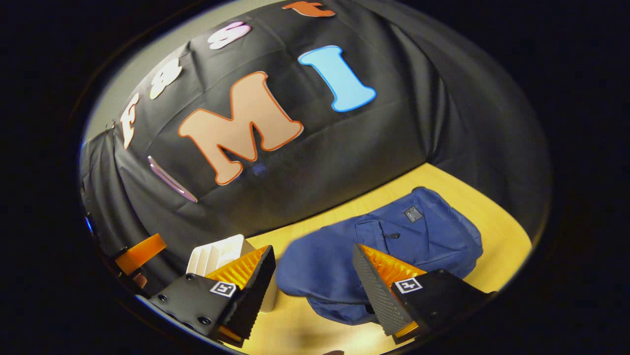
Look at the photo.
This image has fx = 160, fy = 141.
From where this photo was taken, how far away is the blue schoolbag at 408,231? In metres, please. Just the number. 0.270
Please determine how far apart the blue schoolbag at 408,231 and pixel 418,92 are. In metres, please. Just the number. 0.530
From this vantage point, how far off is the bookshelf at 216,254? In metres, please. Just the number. 0.356
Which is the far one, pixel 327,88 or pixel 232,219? pixel 232,219
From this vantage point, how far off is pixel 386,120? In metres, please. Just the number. 0.447
